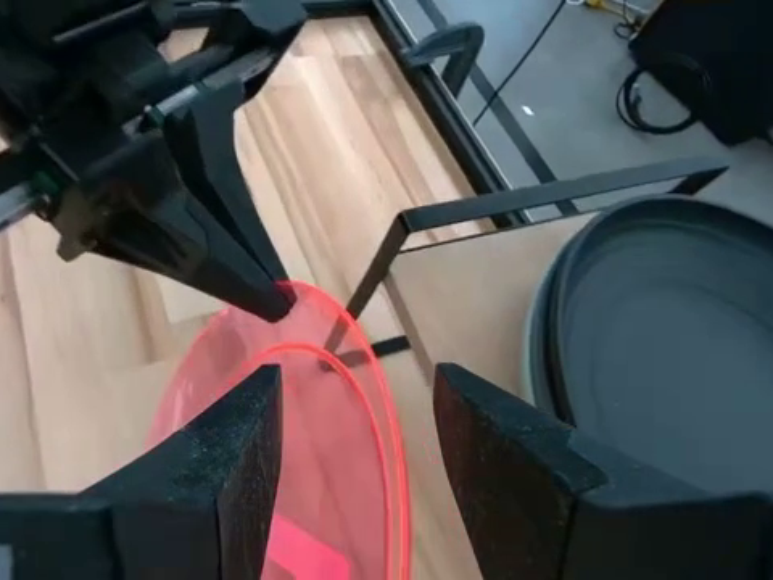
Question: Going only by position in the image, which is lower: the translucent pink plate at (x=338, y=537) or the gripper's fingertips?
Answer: the translucent pink plate at (x=338, y=537)

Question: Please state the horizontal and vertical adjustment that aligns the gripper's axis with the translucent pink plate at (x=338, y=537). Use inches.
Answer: 0.1in to the left; 2.4in down

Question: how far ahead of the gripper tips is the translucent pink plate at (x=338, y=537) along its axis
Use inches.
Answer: 0.7in

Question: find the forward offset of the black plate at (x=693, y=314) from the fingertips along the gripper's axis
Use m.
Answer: 0.129m

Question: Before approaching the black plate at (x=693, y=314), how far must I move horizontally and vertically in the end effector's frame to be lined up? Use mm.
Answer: 167mm to the right; 39mm down

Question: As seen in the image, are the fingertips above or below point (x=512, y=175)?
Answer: below

